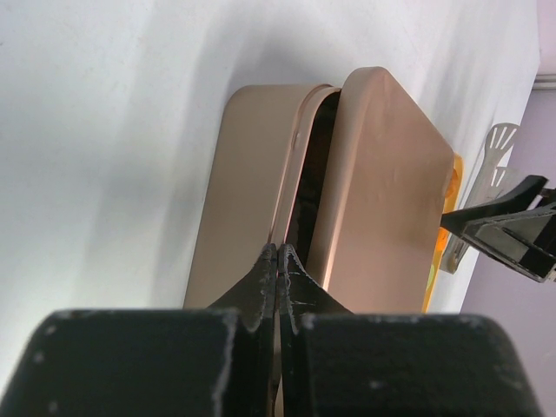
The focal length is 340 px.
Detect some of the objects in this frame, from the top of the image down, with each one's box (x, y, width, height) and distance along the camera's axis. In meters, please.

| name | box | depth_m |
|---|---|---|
| beige plastic box | [184, 68, 269, 245] | 0.156 |
| gray slotted spatula | [440, 123, 79, 151] | 0.581 |
| orange plastic object | [423, 154, 40, 158] | 0.449 |

